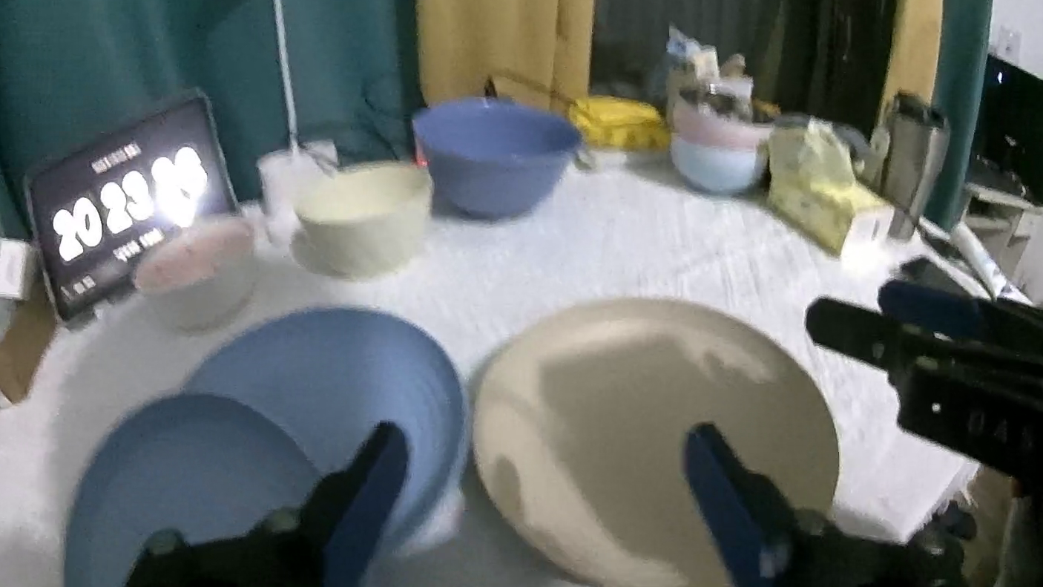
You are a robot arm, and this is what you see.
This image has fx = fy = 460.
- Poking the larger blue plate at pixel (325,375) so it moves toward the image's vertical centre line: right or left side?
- Left.
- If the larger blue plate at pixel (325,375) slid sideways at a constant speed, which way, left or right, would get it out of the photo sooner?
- Left.
